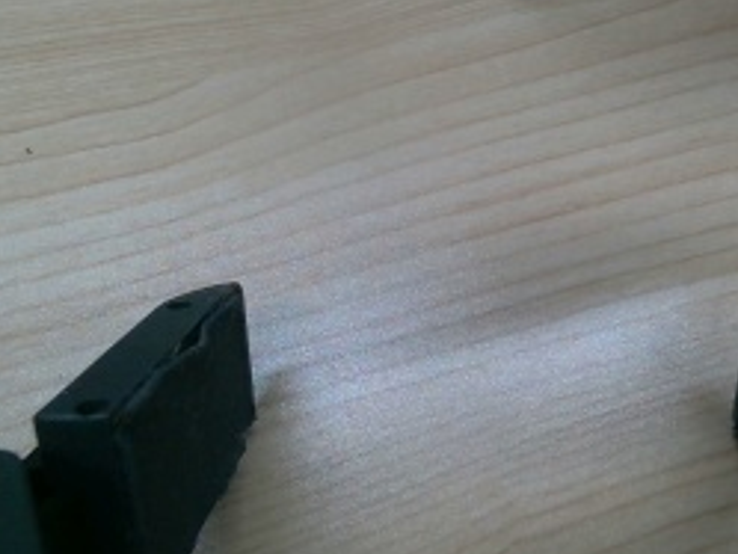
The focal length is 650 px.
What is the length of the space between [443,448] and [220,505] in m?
0.034

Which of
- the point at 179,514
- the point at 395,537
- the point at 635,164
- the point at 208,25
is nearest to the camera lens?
the point at 179,514

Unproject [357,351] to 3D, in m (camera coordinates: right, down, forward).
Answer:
(-0.002, 0.012, 0.108)

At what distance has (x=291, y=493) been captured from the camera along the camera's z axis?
98 mm

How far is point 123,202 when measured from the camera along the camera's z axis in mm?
127

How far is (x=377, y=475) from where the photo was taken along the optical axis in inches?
3.85

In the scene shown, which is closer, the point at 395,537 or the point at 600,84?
the point at 395,537

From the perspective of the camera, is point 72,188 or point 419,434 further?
point 72,188

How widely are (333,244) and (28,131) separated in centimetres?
7.0

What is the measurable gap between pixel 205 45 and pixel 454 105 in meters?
0.058

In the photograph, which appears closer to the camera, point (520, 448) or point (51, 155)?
point (520, 448)

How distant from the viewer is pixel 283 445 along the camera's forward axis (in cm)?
10.1

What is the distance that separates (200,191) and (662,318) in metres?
0.088

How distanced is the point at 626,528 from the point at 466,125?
81 millimetres

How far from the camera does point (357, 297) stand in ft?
0.371

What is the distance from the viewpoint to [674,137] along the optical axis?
125mm

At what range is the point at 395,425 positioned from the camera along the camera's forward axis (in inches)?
3.99

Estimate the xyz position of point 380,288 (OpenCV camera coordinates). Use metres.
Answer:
(0.002, 0.002, 0.114)

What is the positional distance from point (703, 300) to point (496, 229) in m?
0.039

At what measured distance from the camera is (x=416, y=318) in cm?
11.0

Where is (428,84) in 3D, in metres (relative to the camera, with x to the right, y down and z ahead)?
(0.013, -0.041, 0.137)

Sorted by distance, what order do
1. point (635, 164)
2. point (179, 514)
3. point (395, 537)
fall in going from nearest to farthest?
1. point (179, 514)
2. point (395, 537)
3. point (635, 164)

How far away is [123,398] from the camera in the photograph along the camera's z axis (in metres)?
0.064
